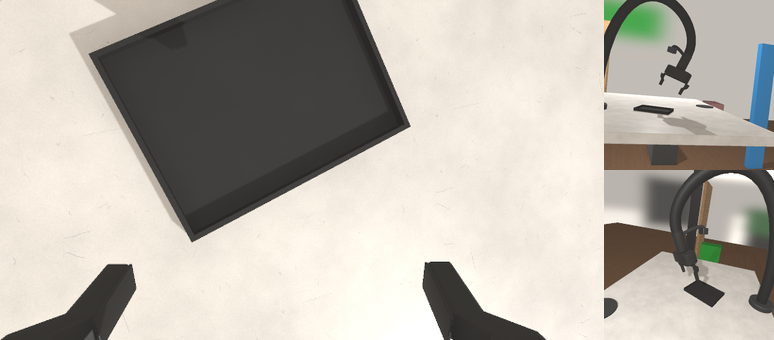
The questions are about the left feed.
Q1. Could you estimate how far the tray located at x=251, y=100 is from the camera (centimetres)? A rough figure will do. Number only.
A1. 24

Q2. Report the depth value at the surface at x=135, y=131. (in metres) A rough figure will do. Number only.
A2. 0.22

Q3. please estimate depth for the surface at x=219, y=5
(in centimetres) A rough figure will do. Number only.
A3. 22

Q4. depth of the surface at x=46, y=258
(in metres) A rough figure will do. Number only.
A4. 0.22

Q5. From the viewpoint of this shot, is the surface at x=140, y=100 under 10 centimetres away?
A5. No

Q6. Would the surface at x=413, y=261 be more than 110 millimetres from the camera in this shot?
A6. Yes

